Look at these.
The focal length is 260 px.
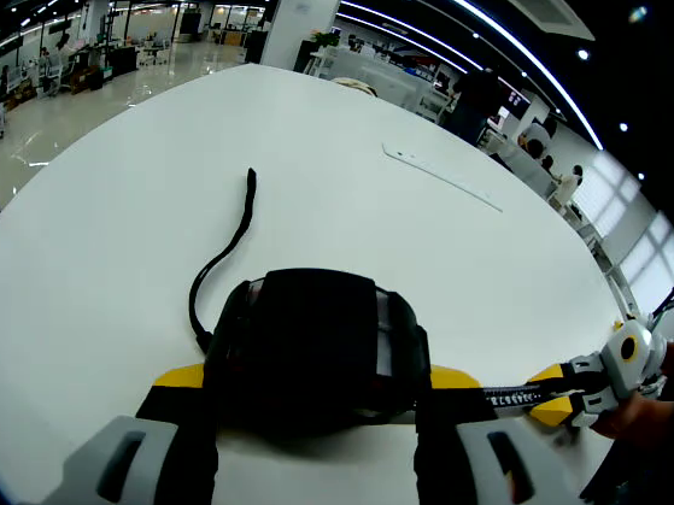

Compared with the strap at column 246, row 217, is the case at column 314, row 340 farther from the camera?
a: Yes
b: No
b
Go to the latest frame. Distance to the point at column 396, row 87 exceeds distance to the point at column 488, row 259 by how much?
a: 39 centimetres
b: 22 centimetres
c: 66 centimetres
c
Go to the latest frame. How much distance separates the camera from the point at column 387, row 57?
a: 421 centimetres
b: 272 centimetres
a
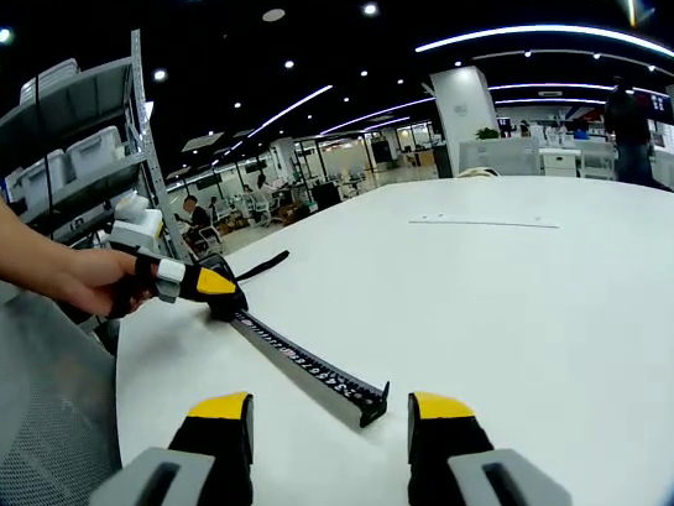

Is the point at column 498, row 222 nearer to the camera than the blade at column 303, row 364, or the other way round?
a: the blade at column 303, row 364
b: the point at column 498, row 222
a
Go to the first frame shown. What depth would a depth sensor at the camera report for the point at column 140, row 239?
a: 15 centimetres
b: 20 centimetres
a
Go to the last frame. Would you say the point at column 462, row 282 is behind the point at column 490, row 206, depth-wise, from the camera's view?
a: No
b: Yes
a
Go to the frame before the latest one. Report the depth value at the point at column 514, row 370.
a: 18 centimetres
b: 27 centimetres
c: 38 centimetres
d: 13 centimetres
a
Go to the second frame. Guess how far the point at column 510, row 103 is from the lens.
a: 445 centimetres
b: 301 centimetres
a
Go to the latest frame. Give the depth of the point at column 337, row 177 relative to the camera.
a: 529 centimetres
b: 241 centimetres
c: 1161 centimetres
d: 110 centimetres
a
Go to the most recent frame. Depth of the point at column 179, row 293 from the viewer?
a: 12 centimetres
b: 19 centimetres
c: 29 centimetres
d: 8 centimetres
c
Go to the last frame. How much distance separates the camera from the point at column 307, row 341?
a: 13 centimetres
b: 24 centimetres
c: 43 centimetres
b
